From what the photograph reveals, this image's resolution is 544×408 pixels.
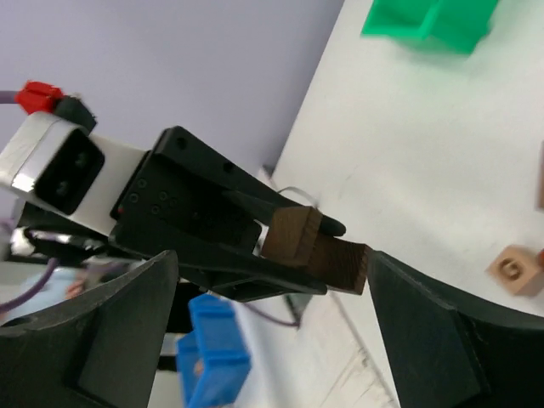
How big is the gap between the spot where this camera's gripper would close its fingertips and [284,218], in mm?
56

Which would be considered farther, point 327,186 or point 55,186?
point 327,186

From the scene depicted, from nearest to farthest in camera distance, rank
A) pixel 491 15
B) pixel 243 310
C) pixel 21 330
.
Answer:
pixel 21 330 < pixel 491 15 < pixel 243 310

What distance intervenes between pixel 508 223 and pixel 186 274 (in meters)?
0.272

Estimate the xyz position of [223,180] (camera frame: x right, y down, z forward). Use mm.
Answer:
(-35, -18, 215)

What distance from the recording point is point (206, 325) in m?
0.665

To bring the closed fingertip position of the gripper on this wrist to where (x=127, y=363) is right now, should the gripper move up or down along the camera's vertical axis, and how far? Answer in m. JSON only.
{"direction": "down", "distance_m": 0.027}

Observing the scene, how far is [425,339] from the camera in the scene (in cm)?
9.3

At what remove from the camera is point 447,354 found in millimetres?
81

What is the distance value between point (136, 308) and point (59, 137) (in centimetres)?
10.6

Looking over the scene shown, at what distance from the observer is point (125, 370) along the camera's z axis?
0.095 m

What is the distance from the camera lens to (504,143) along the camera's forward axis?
11.95 inches

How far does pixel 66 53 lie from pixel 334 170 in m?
0.503

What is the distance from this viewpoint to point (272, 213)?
216 mm

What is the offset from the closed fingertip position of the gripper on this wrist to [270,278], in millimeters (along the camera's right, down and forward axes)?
(-3, 22, 43)

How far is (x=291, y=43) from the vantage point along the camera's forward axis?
0.680 metres

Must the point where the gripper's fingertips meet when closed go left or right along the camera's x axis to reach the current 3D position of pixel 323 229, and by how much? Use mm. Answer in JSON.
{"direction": "right", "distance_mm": 28}

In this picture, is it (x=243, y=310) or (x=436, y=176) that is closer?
(x=436, y=176)

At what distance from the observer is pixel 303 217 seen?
192 millimetres

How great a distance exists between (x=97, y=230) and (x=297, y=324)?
1.346ft

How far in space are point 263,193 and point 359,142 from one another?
0.302 meters

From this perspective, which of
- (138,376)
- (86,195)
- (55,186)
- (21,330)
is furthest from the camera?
(86,195)

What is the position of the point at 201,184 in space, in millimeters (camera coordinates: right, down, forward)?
(-51, -16, 221)

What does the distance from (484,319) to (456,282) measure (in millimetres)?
286

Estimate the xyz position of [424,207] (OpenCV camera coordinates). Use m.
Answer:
(0.160, -0.002, 0.366)

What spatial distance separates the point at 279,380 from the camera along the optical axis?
55.3 cm
